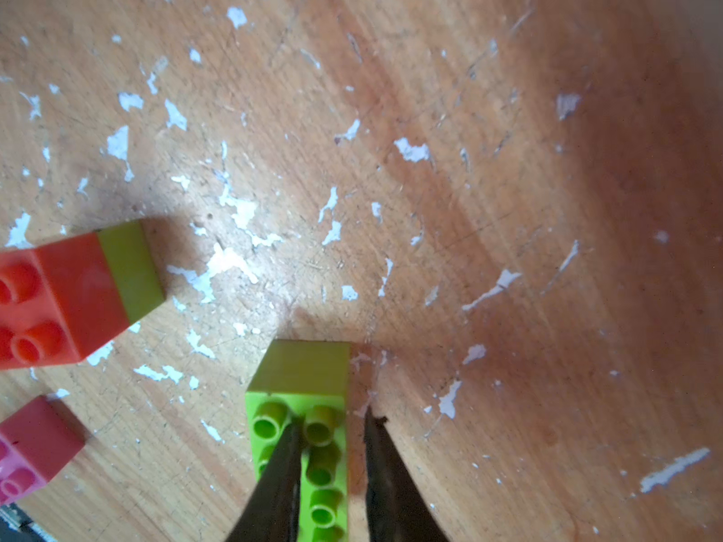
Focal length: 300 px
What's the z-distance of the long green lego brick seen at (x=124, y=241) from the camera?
104 mm
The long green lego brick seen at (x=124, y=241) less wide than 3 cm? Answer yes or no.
yes
